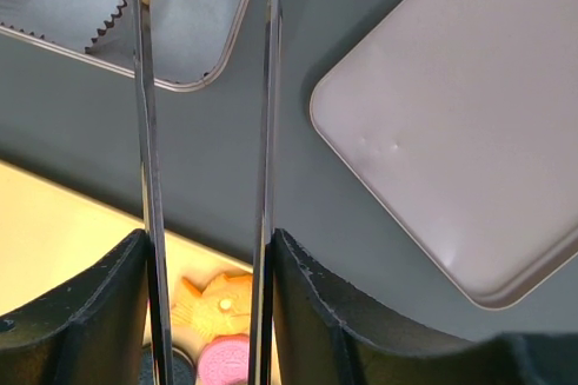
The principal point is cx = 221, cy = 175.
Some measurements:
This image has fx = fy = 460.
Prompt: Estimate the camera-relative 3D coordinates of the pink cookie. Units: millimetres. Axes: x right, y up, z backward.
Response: 1, -117, -288

